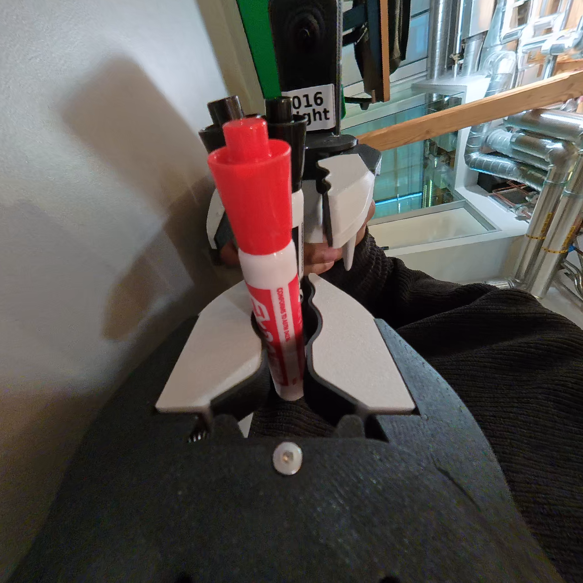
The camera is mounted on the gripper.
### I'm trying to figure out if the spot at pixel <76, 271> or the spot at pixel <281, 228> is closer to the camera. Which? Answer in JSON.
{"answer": "spot at pixel <281, 228>"}

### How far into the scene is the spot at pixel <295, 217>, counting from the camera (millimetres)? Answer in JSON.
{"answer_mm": 94}

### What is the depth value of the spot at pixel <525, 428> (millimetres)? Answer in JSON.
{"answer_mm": 218}

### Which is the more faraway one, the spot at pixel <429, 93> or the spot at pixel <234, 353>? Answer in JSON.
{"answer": "spot at pixel <429, 93>"}

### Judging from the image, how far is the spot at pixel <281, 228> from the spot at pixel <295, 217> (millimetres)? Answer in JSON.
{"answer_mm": 34}

